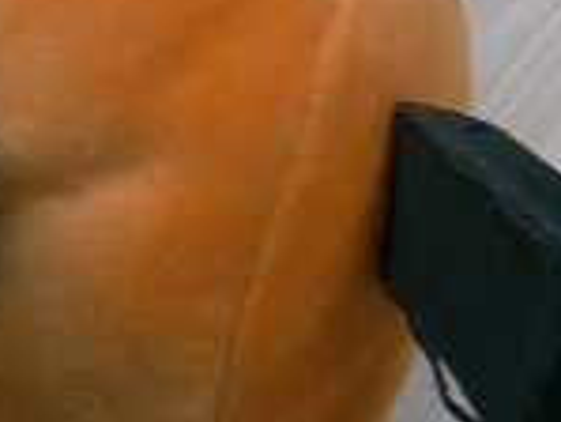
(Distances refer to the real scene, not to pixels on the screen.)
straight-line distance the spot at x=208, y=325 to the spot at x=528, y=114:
4.7 in
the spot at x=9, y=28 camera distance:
3.2 in
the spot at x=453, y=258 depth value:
3.5 in
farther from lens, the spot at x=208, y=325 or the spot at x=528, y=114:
the spot at x=528, y=114
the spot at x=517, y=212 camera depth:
3.1 in
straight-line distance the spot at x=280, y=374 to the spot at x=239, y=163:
1.0 in
